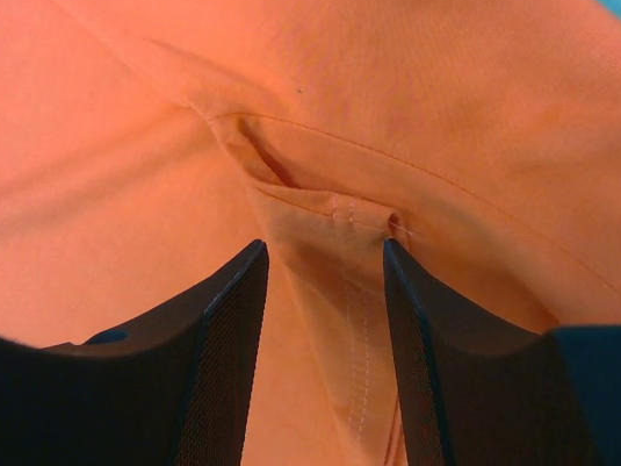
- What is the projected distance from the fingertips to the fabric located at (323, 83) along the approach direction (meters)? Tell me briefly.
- The approach depth from the fingertips to the fabric located at (323, 83) is about 0.042m.
